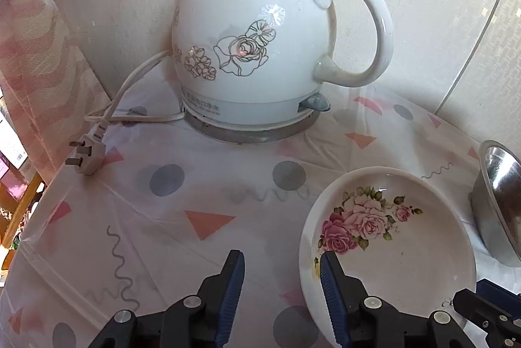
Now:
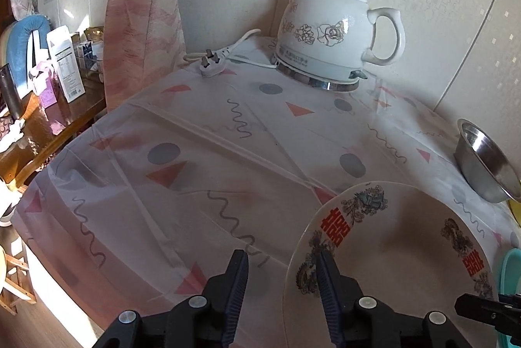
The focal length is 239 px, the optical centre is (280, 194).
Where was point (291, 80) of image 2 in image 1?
[205, 140]
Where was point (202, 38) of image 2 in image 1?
[121, 66]
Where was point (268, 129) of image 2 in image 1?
[160, 288]
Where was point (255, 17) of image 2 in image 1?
[168, 26]
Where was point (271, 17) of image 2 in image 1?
hidden
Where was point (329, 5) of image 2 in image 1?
out of view
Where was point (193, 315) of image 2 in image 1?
on the gripper
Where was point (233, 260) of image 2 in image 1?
on the gripper
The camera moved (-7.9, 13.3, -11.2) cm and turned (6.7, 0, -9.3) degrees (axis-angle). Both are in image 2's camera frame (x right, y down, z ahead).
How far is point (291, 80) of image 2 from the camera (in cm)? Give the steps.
In image 1: (205, 140)
Lens distortion: too large to triangulate
Depth ≈ 32.2 cm
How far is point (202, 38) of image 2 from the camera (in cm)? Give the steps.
In image 1: (121, 66)
Lens distortion: too large to triangulate
Depth ≈ 49.0 cm
